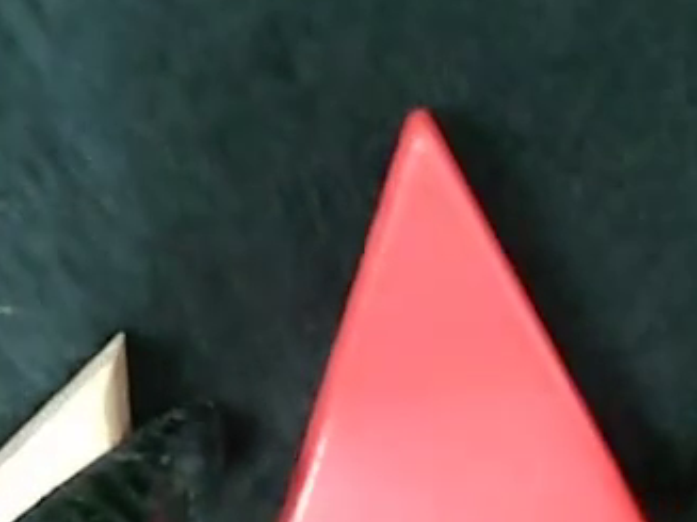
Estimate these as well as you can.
Measured point to point, the red triangle @ column 444, row 354 and the spot at pixel column 382, row 137 are 23 mm apart.
Going straight from the spot at pixel column 250, row 248 to the spot at pixel column 493, row 378 covers 29 mm.
The spot at pixel column 301, row 143 is at a depth of 101 mm.
As far as I can tell, the red triangle @ column 444, row 354 is 100 mm from the camera.
